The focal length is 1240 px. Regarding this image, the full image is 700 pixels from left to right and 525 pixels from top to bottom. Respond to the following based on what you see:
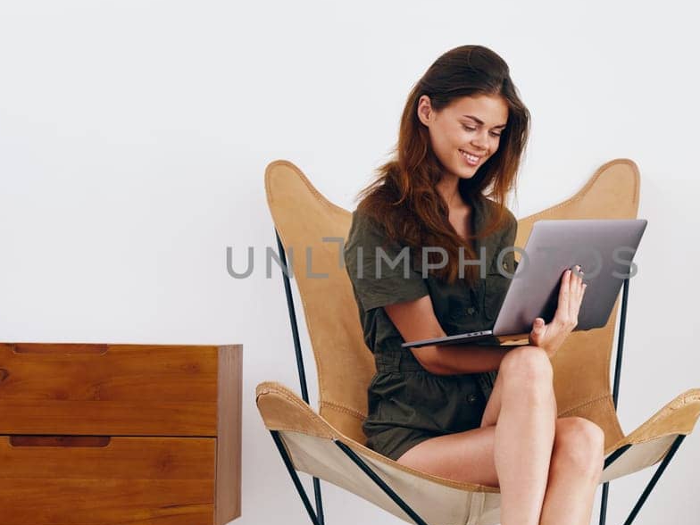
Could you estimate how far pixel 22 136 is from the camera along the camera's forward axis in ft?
9.48

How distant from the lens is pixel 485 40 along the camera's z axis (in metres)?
2.80

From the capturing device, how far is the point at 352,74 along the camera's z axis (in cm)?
282

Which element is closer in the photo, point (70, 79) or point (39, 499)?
point (39, 499)

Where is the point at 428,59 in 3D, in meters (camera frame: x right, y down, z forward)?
(0.18, -0.46, 2.81)

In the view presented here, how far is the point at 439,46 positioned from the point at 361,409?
87 centimetres

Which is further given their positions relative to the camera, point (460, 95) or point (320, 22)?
point (320, 22)

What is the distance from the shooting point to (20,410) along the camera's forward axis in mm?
2419

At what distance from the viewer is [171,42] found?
287 centimetres

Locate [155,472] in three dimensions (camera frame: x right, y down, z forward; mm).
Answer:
(-368, 400, 2387)

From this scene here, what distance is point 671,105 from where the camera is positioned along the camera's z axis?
274 cm

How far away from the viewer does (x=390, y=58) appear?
2.81 m

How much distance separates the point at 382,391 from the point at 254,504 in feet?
1.94

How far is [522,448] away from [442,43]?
118cm

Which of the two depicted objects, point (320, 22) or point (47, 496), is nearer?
point (47, 496)

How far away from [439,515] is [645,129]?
1085 mm

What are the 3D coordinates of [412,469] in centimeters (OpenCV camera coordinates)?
(10, 34, 204)

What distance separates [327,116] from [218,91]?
10.2 inches

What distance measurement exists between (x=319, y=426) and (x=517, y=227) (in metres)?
0.75

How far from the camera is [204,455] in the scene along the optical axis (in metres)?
2.38

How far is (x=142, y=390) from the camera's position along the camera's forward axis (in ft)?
7.87
